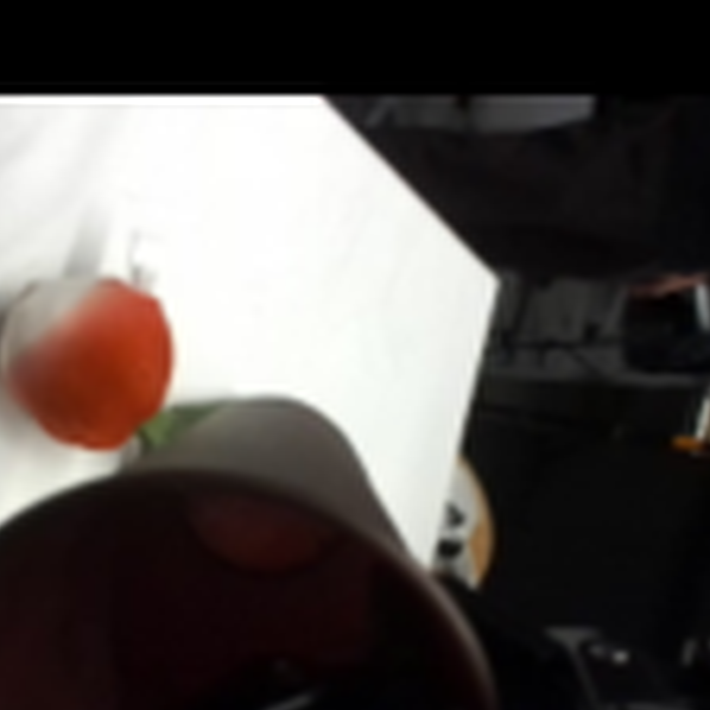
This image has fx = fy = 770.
In this image, the depth of point (339, 288) is roughly 0.587 metres.
Comparing point (256, 136) and point (415, 231), the smaller distance from the camera belongs to point (256, 136).
The picture puts point (472, 529) at a depth of 1.481 metres.
The nearer to the camera, of point (301, 377) and point (199, 199), is point (199, 199).
Going straight from point (256, 136) to point (351, 427) covers 0.224 metres.
The camera sees point (351, 427) at a depth of 0.609 metres.
Measured in 3D, the distance from point (339, 288) to point (472, 529) is 1.003 metres.
